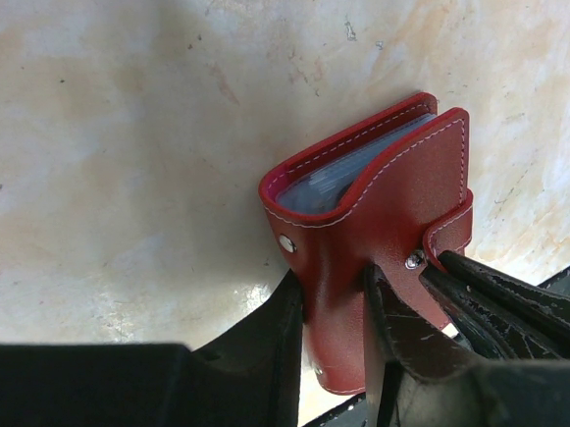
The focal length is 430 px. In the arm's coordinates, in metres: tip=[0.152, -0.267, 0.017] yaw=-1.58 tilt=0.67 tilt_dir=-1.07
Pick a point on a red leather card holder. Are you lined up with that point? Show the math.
Red leather card holder: at (402, 214)
Spot straight below the gripper: (335, 275)
Gap right in the picture ≈ 0.019 m
Gap up in the picture ≈ 0.024 m
Picture right, in the arm's axes = (cos(yaw), sin(yaw)) = (cos(-1.58), sin(-1.58)) = (-0.009, -1.000)
Picture up, in the arm's axes = (-sin(yaw), cos(yaw)) = (1.000, -0.009)
Move = gap right × picture right + gap up × picture up = 0.019 × (-0.009, -1.000) + 0.024 × (1.000, -0.009) = (0.024, -0.019) m
Goal = tip + move = (0.152, -0.267) + (0.024, -0.019) = (0.176, -0.286) m
Distance to move = √(0.024² + (-0.019)²) = 0.031 m
Lined up (within 0.02 m)? 0.031 ≥ 0.02, so no
